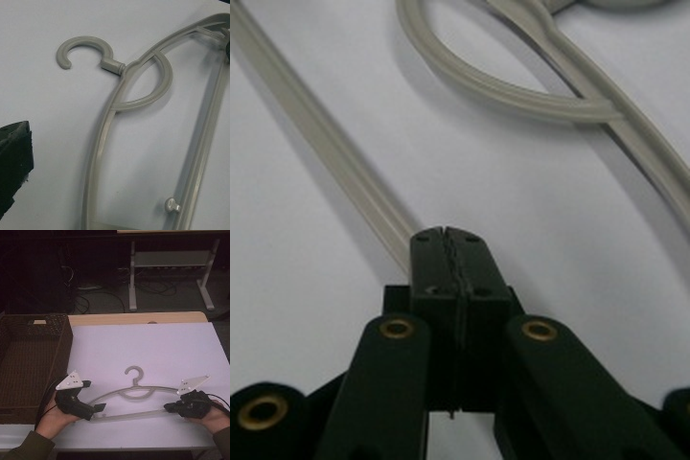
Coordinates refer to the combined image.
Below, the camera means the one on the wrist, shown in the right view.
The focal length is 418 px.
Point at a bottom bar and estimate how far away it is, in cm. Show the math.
Pixel: (322, 134)
Edge pixels: (306, 139), (331, 119)
Apparent span = √((331 − 306)² + (139 − 119)²) = 32 px
Real span ≈ 1.3 cm
Distance from the camera = focal length × real span / apparent span = 418 × 1.3 / 32 = 17.0 cm
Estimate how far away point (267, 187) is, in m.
0.163
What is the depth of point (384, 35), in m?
0.187
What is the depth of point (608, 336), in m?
0.102
